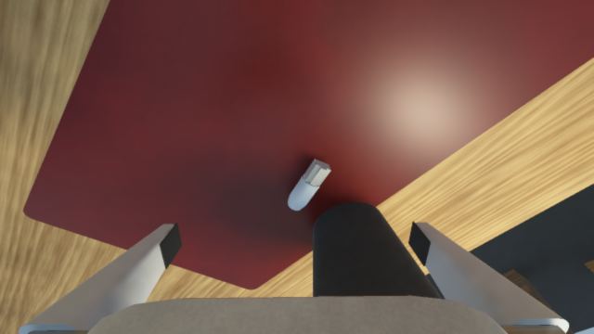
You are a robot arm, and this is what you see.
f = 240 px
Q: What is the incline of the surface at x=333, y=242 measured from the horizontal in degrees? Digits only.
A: 82
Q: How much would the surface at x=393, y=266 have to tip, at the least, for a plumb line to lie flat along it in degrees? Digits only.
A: 8
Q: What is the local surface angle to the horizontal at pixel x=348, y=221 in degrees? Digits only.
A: 82
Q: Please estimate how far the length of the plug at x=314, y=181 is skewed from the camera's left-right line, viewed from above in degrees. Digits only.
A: 62
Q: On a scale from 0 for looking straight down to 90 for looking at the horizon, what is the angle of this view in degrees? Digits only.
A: 37
